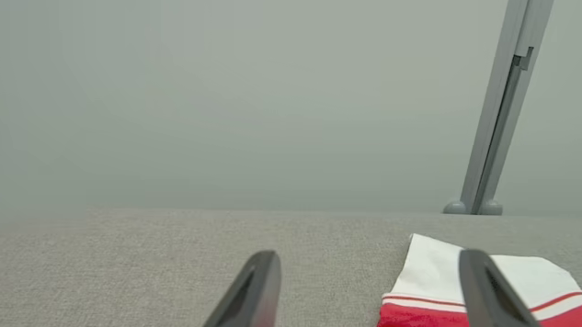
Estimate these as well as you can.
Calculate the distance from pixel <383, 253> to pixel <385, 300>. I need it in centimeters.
9.1
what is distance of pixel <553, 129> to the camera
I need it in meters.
0.714
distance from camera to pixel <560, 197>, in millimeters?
763
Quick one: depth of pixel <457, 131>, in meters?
0.716
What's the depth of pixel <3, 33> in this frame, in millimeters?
677
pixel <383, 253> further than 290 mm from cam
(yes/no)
Yes
